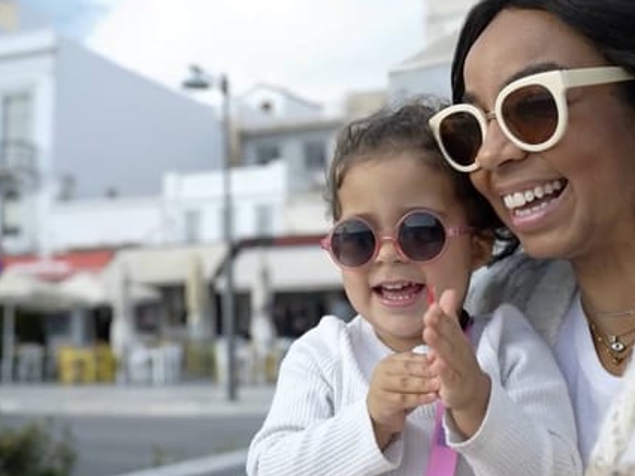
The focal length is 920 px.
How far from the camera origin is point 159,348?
2035 centimetres

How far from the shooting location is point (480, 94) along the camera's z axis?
147 centimetres

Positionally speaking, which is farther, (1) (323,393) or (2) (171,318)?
(2) (171,318)

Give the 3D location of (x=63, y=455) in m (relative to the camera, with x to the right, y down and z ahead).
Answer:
(-1.57, 1.35, 5.83)

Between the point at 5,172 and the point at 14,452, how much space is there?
24569mm

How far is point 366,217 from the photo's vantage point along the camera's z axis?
1.71 metres

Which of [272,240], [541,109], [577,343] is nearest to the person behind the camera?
[541,109]

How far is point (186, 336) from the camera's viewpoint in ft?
81.7

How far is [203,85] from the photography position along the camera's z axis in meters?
16.9

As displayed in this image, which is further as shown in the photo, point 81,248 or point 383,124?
point 81,248

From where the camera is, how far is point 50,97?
2866cm

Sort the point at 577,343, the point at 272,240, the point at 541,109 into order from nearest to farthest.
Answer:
the point at 541,109 → the point at 577,343 → the point at 272,240

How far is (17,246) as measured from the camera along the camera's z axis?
28.9 meters

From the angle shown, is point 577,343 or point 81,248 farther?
point 81,248

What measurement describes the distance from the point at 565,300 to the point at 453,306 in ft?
1.64

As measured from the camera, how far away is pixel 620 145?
139 cm

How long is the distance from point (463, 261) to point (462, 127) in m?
0.30

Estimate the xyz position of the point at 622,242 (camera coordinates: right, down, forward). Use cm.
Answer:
(50, 1, 149)

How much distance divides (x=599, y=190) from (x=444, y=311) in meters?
0.35

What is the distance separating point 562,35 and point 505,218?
0.30 m

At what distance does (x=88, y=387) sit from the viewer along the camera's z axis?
64.4ft

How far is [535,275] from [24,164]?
28.5 metres

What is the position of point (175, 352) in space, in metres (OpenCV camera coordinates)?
(-3.09, 2.51, 20.38)
